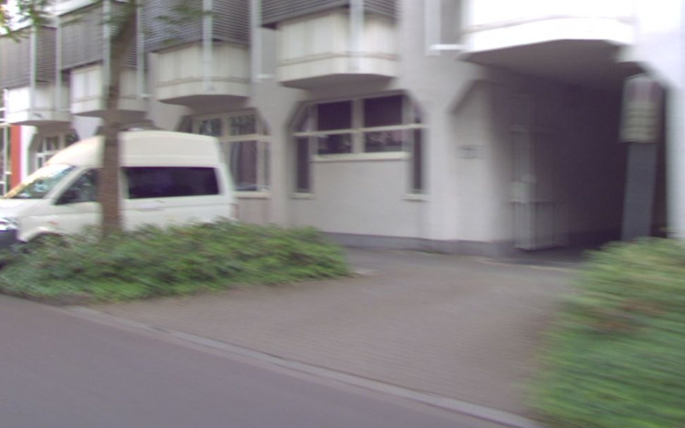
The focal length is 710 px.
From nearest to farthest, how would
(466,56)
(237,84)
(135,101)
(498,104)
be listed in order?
1. (466,56)
2. (498,104)
3. (237,84)
4. (135,101)

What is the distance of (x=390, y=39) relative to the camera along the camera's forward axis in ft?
44.8

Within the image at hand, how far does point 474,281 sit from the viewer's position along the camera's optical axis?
33.7 feet

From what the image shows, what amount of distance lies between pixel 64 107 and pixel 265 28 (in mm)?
11356

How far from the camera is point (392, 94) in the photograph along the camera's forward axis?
1426cm

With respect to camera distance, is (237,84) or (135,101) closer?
(237,84)

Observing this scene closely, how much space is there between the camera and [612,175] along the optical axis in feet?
54.0

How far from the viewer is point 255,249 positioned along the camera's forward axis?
417 inches

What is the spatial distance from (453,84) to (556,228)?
383 cm

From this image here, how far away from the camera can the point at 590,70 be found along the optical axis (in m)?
12.9

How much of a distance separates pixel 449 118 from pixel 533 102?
1.95 meters

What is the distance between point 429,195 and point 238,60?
6342mm

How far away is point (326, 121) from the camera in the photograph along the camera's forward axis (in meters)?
15.6

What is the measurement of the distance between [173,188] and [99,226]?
310 centimetres

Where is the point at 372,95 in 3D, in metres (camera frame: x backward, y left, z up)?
(-14.52, -0.63, 2.39)

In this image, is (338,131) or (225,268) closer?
(225,268)

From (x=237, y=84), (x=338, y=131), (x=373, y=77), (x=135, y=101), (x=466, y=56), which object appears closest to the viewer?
(x=466, y=56)

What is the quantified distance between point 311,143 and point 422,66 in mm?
3647

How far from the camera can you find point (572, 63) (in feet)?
40.1

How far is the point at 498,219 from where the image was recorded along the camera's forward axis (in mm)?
12963

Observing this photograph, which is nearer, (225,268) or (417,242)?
(225,268)

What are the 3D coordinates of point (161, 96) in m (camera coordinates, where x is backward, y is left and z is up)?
(-17.61, 4.44, 2.82)

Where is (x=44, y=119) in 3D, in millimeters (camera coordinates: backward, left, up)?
(-23221, 9526, 2982)
